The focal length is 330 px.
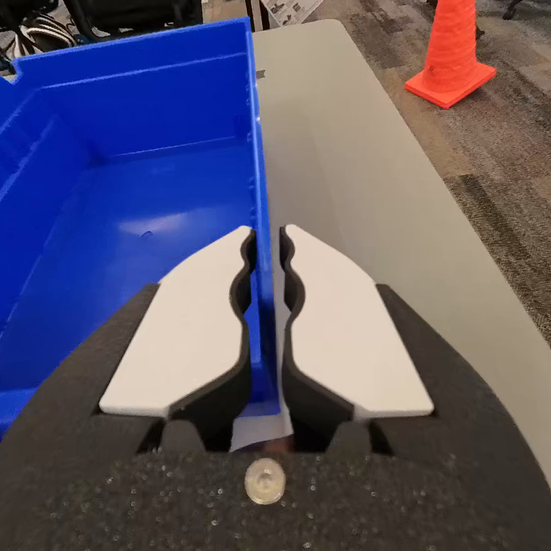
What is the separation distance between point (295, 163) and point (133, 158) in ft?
0.571

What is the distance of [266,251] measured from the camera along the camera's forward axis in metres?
0.125

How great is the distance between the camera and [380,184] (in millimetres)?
275

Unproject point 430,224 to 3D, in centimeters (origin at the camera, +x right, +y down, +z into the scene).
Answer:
(11.5, -3.9, 24.4)

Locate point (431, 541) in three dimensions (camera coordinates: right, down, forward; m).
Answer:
(0.021, 0.035, 0.046)

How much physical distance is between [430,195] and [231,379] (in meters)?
0.248

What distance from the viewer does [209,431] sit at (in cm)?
7.5

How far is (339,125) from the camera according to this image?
0.334 m

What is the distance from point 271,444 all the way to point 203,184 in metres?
0.222

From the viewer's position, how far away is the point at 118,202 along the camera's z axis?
0.299 meters

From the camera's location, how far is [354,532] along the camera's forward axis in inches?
1.84

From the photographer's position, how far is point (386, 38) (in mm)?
2090

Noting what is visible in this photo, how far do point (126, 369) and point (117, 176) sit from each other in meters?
0.307

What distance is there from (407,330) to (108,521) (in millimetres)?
68

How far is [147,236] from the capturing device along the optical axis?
26.8 cm

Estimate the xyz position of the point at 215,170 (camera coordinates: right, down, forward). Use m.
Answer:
(-0.059, -0.103, 0.309)

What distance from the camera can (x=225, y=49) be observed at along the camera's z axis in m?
0.276

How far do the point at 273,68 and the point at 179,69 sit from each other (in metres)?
0.196
